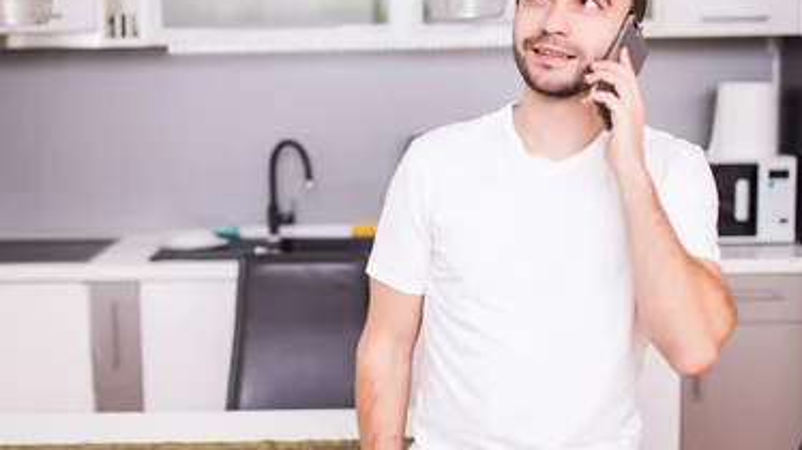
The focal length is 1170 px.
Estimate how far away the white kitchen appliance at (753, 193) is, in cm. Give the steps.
Endpoints: (764, 157), (764, 242)
True span ~ 25.6 cm
Span in the image = 242 - 157 = 85 px
Depth = focal length * true span / span in the image = 1170 * 25.6 / 85 = 352.4 cm
